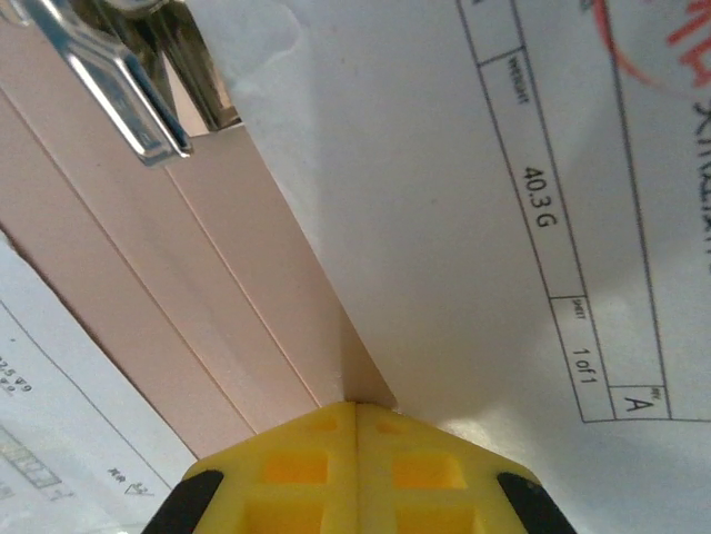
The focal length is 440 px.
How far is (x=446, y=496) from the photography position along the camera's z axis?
2.29 inches

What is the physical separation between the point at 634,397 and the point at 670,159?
0.039 meters

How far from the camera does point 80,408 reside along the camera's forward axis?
0.113m

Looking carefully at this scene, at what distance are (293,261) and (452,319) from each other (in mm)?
28

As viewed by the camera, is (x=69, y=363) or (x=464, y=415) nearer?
(x=464, y=415)

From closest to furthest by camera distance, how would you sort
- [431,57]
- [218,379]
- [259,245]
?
[431,57], [259,245], [218,379]

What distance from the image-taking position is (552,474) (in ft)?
0.273

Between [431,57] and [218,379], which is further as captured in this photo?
[218,379]

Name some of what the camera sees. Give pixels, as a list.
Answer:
- metal clip (112,78)

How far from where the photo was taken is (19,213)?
8.7cm

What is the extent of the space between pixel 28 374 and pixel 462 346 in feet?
0.347

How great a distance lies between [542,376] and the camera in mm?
70

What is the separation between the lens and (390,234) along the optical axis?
0.210 ft

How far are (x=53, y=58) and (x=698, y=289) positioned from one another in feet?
0.314

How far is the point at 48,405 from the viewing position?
0.371 ft

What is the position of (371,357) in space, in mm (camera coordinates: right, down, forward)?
(3, 17, 81)

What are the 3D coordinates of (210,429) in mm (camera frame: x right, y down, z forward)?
(-37, 42, 111)

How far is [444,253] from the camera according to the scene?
0.063 m
